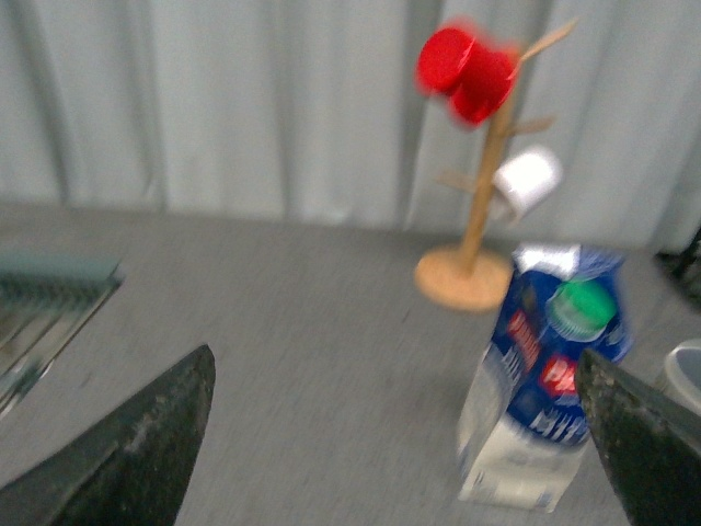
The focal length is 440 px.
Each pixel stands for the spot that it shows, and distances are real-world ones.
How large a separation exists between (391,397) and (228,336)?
192 millimetres

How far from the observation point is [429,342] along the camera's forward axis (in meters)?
0.491

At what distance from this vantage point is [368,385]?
0.439m

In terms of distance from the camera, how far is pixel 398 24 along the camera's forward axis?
0.556 meters

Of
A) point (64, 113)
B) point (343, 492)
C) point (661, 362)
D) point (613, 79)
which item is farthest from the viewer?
point (64, 113)

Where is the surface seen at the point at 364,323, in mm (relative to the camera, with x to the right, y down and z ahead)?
(16, 63, 512)

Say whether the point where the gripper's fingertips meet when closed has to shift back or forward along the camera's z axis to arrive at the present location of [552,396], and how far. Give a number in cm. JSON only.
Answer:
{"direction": "forward", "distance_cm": 15.4}

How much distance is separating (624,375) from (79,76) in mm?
764

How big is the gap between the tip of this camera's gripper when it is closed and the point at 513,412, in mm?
212

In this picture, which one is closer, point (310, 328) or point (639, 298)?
point (310, 328)

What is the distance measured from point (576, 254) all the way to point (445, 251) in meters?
0.340

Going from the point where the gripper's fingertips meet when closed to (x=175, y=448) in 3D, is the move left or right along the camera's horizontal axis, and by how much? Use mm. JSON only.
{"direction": "left", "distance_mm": 44}

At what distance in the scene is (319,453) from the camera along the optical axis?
14.87 inches

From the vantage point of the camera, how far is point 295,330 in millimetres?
499

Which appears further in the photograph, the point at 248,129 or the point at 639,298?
the point at 248,129

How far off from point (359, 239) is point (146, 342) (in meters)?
0.324

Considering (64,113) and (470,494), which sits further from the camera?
(64,113)

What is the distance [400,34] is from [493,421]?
487 mm

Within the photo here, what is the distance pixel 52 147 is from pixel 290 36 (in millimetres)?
445

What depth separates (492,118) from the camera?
463mm

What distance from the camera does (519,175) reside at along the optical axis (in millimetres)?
507

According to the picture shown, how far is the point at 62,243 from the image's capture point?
2.051ft

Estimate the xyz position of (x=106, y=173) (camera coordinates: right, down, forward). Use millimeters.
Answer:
(-401, -159, 716)

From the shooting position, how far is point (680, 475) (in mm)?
72

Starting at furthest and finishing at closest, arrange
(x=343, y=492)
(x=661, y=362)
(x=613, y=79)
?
1. (x=613, y=79)
2. (x=661, y=362)
3. (x=343, y=492)

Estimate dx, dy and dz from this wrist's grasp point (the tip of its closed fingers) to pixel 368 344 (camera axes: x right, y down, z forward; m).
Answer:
(0.010, 0.064, 0.384)

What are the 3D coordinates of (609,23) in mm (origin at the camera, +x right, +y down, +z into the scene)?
(324, -308, 542)
